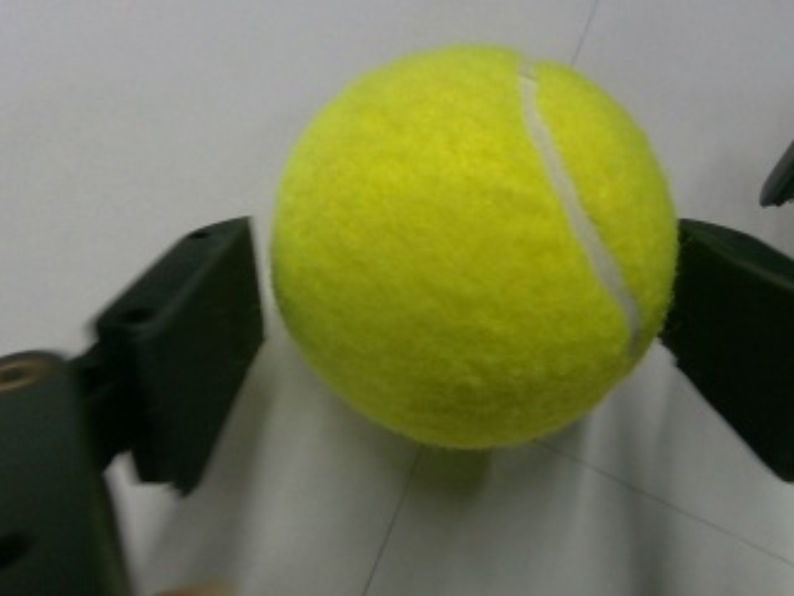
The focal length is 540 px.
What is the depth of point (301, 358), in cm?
11.5
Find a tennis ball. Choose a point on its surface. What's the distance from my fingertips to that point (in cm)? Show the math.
Where the fingertips would meet: at (450, 274), depth: about 10.8 cm
Tennis ball: at (475, 219), depth: about 6.4 cm
Ahead = object depth - fingertip depth = 6.4 - 10.8 = -4.4 cm
Right of the fingertips: about 0.1 cm
Down from the fingertips: about -0.5 cm
Total distance = sqrt(ahead^2 + right^2 + down^2) = sqrt((-4.4)^2 + 0.1^2 + (-0.5)^2) = 4.4 cm
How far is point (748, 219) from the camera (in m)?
0.171
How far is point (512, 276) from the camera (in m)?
0.065
